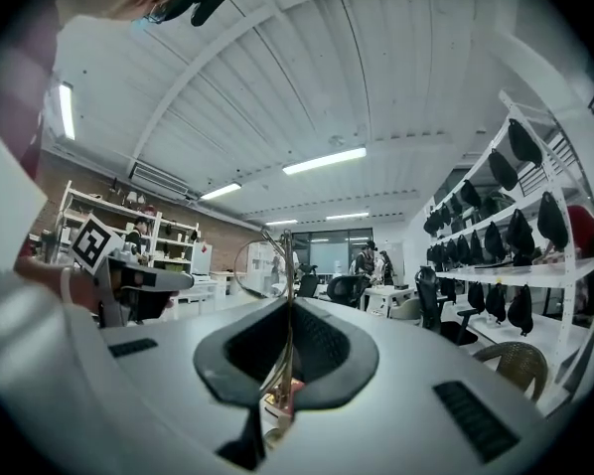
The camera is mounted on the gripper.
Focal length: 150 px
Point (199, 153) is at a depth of 207.1 centimeters.
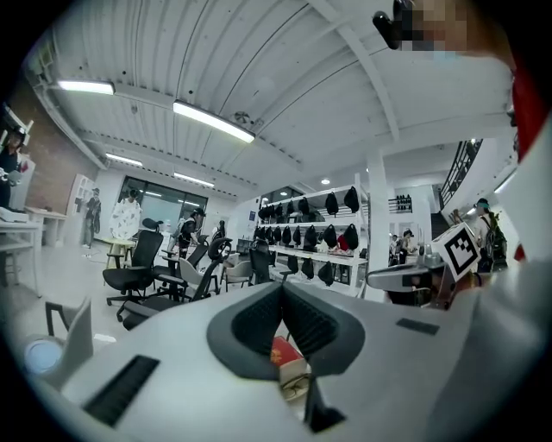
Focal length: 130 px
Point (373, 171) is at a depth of 159.8 centimeters.
